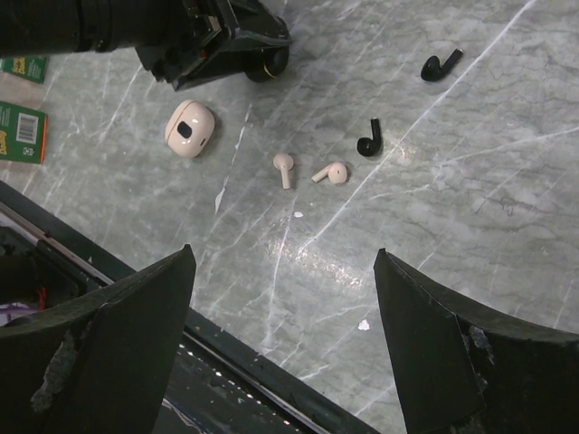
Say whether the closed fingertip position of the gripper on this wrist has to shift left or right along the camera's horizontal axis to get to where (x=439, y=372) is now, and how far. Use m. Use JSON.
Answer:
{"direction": "right", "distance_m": 0.039}

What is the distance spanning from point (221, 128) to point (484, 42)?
0.766 ft

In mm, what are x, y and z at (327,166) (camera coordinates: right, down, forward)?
(26, -40, 294)

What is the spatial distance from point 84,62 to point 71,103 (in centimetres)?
5.5

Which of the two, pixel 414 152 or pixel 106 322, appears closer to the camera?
pixel 106 322

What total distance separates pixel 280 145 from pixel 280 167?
30 mm

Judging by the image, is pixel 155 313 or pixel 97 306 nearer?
pixel 97 306

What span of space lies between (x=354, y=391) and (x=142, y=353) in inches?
9.16

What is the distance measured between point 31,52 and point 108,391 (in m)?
0.188

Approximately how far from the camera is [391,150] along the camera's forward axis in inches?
10.93

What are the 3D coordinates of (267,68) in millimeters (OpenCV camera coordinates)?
(-24, -124, 299)

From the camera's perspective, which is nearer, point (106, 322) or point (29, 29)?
point (106, 322)

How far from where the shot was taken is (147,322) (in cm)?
10.3

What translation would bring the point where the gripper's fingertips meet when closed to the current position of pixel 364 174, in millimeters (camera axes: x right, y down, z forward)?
(60, -51, 137)

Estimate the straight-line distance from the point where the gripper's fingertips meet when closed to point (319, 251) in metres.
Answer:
0.156

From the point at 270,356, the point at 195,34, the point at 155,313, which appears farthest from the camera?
the point at 270,356

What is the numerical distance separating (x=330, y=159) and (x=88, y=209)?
1.051 ft

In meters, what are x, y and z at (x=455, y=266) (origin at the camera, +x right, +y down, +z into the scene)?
(0.115, 0.037, 0.256)

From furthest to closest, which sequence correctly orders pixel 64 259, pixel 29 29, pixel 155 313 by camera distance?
pixel 64 259, pixel 29 29, pixel 155 313

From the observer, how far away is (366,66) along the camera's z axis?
0.287m

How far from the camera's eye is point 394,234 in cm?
27.5

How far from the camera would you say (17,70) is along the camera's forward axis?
18.07 inches

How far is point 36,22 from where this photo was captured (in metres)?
0.176

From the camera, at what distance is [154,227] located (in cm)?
38.7

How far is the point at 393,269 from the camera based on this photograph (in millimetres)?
122

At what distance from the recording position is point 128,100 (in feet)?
1.340

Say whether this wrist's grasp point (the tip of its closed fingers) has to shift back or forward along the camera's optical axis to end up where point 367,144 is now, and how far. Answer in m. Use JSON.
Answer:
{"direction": "forward", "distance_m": 0.128}
